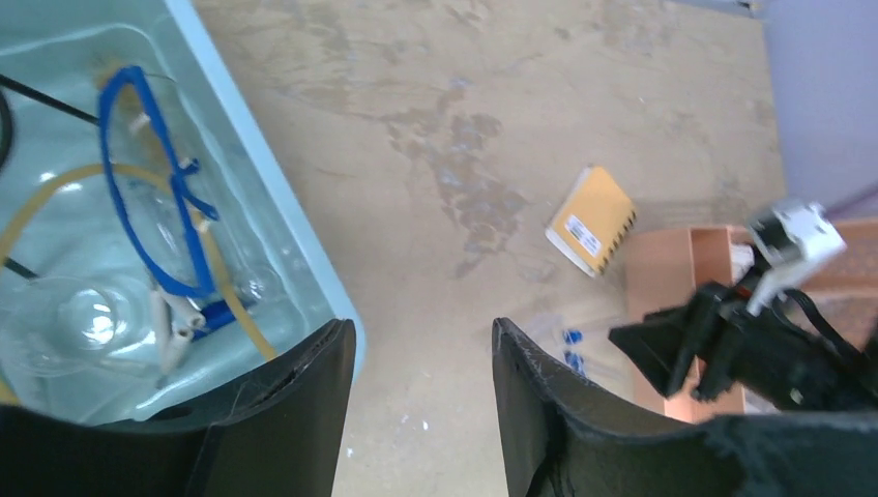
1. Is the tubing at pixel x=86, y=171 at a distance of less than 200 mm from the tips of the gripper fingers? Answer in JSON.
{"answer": false}
